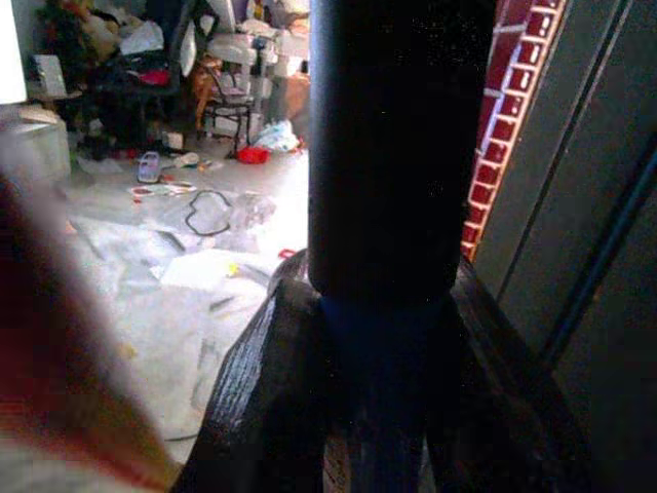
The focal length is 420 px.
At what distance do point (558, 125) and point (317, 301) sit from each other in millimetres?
308

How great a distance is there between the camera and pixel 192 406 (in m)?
1.014

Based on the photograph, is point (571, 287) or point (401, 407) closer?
point (401, 407)

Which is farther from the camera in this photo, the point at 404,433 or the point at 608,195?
the point at 608,195

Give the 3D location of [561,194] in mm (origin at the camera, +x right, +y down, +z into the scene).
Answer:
(181, -36, 323)

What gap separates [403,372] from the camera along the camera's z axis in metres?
0.069

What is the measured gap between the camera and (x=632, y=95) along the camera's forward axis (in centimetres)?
28.2

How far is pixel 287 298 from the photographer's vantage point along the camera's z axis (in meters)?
0.068

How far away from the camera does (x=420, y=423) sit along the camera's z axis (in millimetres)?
76

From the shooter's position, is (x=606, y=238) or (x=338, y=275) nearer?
(x=338, y=275)

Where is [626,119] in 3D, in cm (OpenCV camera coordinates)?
(20.7, -8.4, 28.8)

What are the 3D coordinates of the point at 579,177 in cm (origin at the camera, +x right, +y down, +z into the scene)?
(19.0, -4.8, 31.3)

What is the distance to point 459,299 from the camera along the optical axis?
6.8 cm

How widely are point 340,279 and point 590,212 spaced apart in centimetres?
32.7

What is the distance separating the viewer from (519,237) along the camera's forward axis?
13.77 inches

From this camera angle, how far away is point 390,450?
76 millimetres

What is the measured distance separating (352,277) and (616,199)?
0.327 meters

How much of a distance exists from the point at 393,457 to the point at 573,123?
306mm

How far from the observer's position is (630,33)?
0.270 metres

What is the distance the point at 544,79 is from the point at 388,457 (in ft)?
1.019

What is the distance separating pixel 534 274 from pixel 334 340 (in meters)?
0.338
